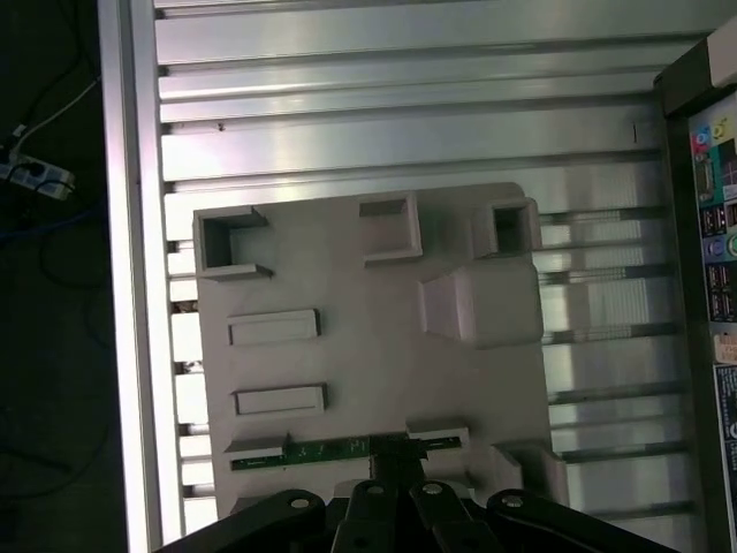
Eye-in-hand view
**Point to a grey fixture plate.**
(346, 265)

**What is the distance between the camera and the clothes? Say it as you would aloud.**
not in view

**is there a white power strip here**
yes

